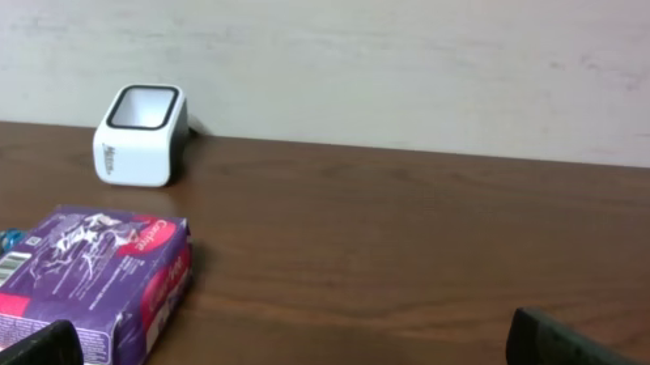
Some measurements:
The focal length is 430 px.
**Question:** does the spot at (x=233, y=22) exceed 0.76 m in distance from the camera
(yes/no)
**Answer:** No

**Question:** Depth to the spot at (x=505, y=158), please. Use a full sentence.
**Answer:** Looking through the camera, the spot at (x=505, y=158) is about 0.609 m away.

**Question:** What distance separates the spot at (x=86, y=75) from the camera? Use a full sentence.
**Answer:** The range from the camera to the spot at (x=86, y=75) is 0.577 m.

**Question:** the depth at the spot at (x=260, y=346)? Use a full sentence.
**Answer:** Seen from the camera, the spot at (x=260, y=346) lies at a depth of 0.291 m.

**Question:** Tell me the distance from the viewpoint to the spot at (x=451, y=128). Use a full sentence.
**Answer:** In camera coordinates, the spot at (x=451, y=128) has a depth of 0.599 m.

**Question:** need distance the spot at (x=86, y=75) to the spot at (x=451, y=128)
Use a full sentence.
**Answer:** Measured point to point, the spot at (x=86, y=75) and the spot at (x=451, y=128) are 0.516 m apart.

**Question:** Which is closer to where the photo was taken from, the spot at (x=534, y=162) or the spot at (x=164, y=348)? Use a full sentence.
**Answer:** Of the spot at (x=534, y=162) and the spot at (x=164, y=348), the shallower in depth is the spot at (x=164, y=348).

